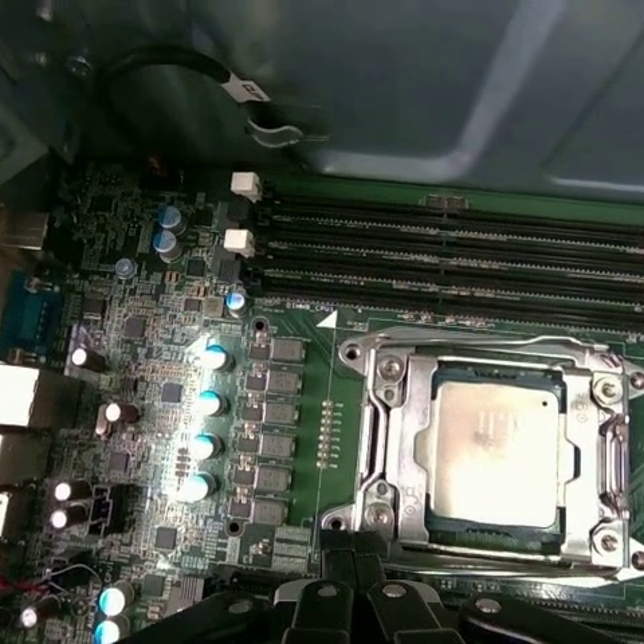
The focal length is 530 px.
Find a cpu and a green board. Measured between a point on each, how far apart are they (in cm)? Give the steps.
Cpu: at (497, 450), depth ≈ 16.3 cm
Green board: at (150, 376), depth ≈ 18.0 cm
Gap across the image ≈ 11.4 cm
Depth gap = 18.0 − 16.3 = 1.7 cm
Straight-line distance = √(gap across the image² + depth gap²) = √(11.4² + 1.7²) = 11.5 cm
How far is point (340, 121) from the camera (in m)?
0.167
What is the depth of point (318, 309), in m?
0.182
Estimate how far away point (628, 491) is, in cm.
16.6
